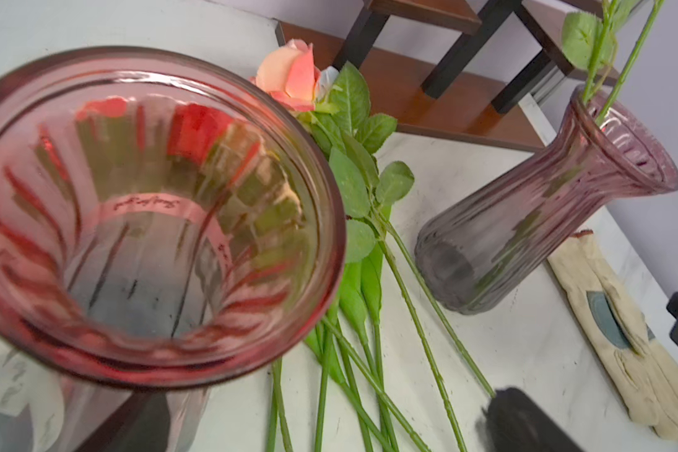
Looking at the gripper, is the stem at [428, 354] off to its left or its right?

right

Can you tell how far the stem at [428, 354] is from the camera, in cm?

37.7

